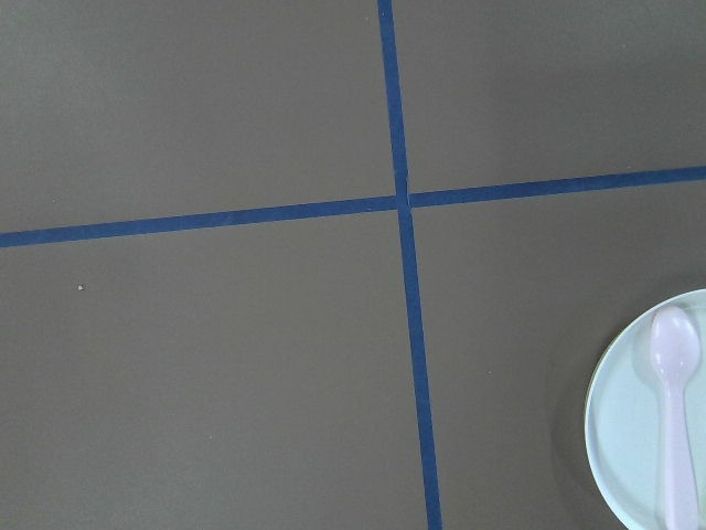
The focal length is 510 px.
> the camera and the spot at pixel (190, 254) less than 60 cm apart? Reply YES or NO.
YES
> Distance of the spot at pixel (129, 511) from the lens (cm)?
Roughly 36.7 cm from the viewpoint.
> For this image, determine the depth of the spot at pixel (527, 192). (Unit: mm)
It's roughly 363 mm from the lens.
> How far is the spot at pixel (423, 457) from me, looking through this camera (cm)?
Somewhere near 36.5 cm.
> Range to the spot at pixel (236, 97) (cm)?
Its depth is about 36.3 cm.
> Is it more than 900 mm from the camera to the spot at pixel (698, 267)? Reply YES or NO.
NO
